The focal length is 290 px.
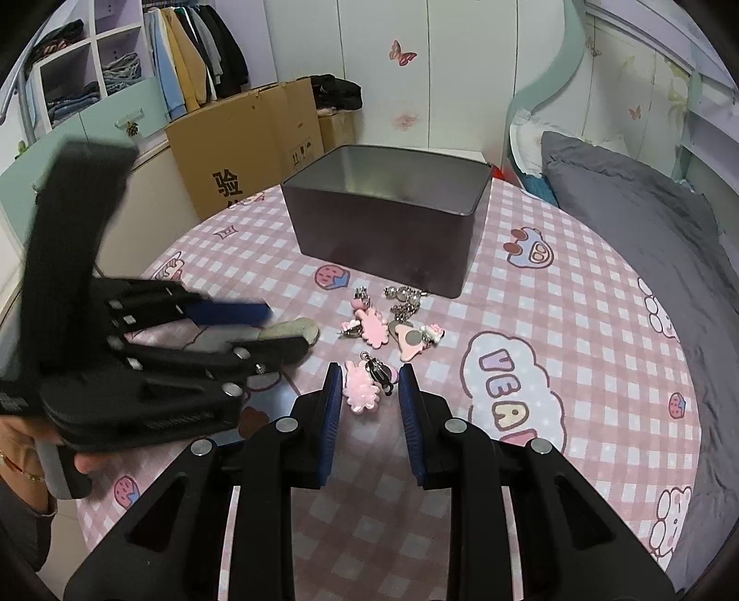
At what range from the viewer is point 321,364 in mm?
168

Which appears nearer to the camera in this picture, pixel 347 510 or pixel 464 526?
pixel 464 526

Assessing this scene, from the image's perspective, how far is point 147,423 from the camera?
66 millimetres

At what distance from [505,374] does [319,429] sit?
0.119 metres

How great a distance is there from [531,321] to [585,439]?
0.089 metres

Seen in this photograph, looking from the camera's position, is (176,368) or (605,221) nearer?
(176,368)

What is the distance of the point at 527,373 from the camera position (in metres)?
0.148

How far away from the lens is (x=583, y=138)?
93.0 cm

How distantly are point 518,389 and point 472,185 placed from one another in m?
0.138

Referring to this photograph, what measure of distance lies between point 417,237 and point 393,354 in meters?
0.072

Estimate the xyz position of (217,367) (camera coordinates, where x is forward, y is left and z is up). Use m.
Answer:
(0.105, 0.062, -0.027)

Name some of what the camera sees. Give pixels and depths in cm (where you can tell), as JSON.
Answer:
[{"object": "dark open metal box", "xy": [388, 217], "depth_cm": 16.9}, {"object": "pale green jade pendant", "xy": [295, 330]}, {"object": "pink checked tablecloth", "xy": [578, 323], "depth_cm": 16.5}, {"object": "grey bed", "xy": [646, 241]}, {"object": "clasp", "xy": [378, 371]}]

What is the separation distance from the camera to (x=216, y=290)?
222 millimetres

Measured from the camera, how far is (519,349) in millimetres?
159

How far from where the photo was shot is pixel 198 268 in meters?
0.247

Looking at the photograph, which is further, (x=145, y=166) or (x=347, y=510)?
(x=145, y=166)

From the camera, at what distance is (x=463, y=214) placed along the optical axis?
14.4 centimetres

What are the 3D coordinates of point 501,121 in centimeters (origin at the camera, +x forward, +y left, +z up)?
(104.0, -62.8, 84.6)
